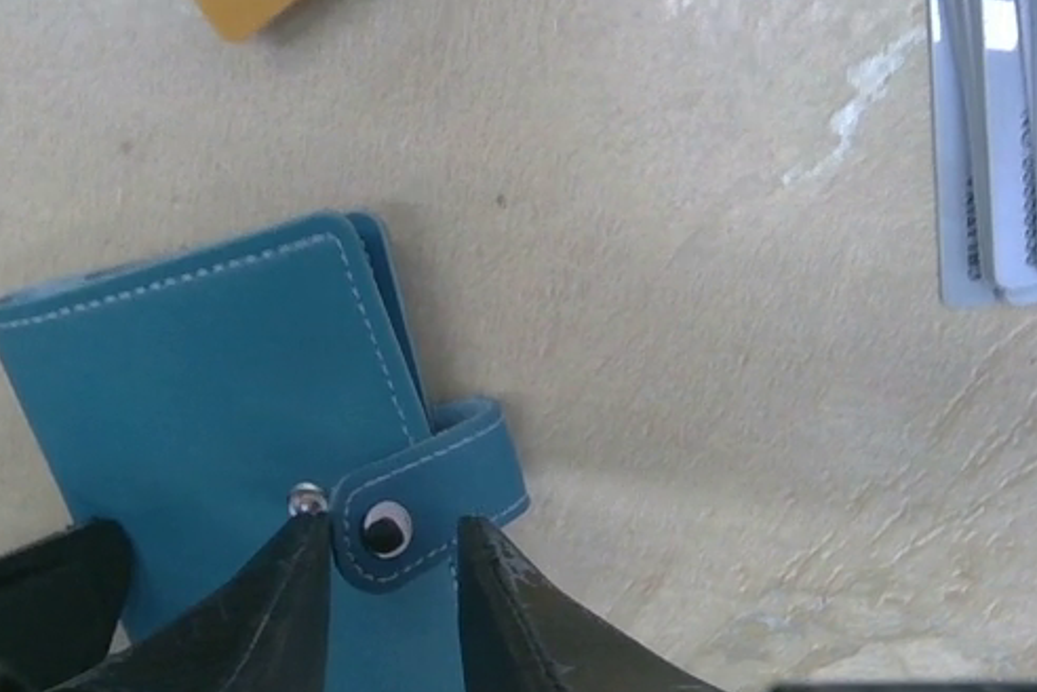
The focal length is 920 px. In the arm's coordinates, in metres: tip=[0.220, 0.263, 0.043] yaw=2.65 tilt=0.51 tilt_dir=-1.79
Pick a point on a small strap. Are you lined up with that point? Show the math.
Small strap: at (452, 479)
Spot straight below the gripper: (402, 514)
Offset right in the picture ≈ 0.008 m
Offset up in the picture ≈ 0.003 m
Picture right, in the arm's axes = (cos(yaw), sin(yaw)) = (cos(2.65), sin(2.65)) = (-0.882, 0.472)
Picture up, in the arm's axes = (-sin(yaw), cos(yaw)) = (-0.472, -0.882)
Move = offset right × picture right + offset up × picture up = 0.008 × (-0.882, 0.472) + 0.003 × (-0.472, -0.882) = (-0.008, 0.001) m
Goal = tip + move = (0.220, 0.263) + (-0.008, 0.001) = (0.212, 0.264) m
Distance to move = √((-0.008)² + 0.001²) = 0.008 m
Lined up (within 0.02 m)? 0.008 < 0.02, so yes
